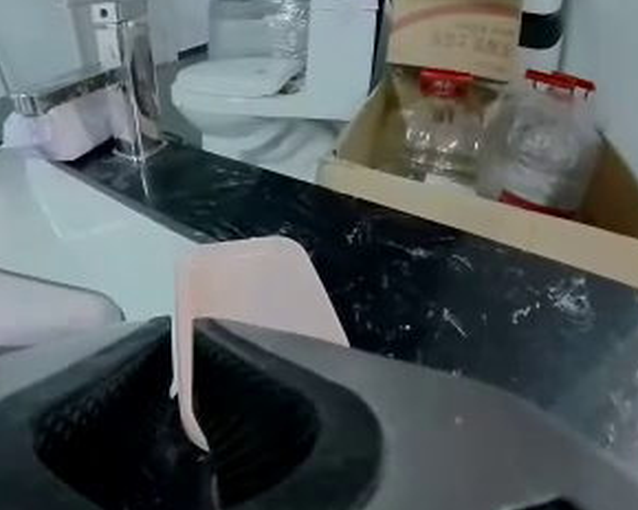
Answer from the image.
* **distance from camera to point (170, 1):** 2154 millimeters
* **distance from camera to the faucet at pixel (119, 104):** 264 millimeters
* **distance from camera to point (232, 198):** 287 millimeters
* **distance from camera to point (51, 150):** 264 millimeters
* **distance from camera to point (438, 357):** 212 millimeters
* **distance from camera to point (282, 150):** 1140 millimeters
